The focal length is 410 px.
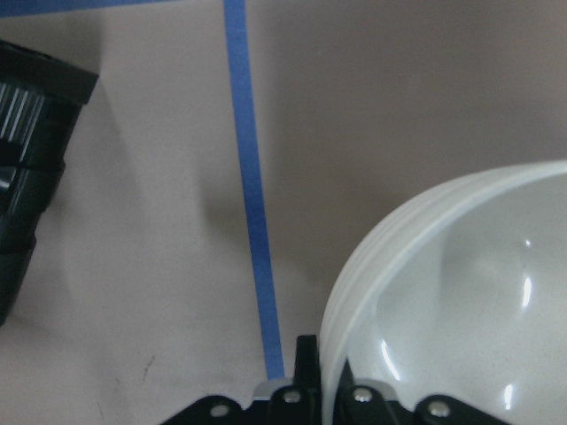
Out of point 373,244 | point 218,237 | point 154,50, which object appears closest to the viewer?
point 373,244

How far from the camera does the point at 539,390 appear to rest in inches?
8.01

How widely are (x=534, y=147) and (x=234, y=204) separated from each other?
158 mm

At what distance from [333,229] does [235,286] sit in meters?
0.060

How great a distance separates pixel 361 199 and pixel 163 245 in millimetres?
104

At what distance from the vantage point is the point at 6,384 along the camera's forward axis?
0.220 meters

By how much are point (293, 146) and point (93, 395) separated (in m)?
0.174

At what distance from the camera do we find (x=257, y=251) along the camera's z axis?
21.4cm

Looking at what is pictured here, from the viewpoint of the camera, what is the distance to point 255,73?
0.195 m

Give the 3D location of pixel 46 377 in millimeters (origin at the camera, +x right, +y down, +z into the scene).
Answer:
(-129, 88, 221)

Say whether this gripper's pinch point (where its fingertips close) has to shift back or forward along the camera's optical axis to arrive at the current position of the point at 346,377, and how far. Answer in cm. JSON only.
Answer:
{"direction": "back", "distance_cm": 3.4}

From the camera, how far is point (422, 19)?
19.5 centimetres

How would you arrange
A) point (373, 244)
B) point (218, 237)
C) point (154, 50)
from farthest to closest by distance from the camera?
point (218, 237)
point (154, 50)
point (373, 244)

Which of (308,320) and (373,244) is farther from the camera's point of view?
(308,320)

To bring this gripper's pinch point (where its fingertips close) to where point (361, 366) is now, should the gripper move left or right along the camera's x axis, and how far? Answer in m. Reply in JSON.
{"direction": "right", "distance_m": 0.026}

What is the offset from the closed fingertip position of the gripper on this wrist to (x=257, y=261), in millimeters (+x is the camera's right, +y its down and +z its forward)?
(-27, -33, 55)

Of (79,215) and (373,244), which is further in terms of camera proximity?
(79,215)

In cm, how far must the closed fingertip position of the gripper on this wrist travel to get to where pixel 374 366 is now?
6.5

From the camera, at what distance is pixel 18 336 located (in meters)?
0.215

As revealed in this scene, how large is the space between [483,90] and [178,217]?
6.50 inches

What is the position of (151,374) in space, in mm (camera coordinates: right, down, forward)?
(-73, 88, 225)

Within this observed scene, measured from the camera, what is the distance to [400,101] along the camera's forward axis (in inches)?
7.96

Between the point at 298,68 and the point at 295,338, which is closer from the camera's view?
the point at 298,68

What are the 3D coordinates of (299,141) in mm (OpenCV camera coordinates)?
(6, -36, 203)

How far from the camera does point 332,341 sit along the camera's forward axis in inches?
5.26

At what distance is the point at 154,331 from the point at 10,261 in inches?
3.02

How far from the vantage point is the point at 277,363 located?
0.751ft
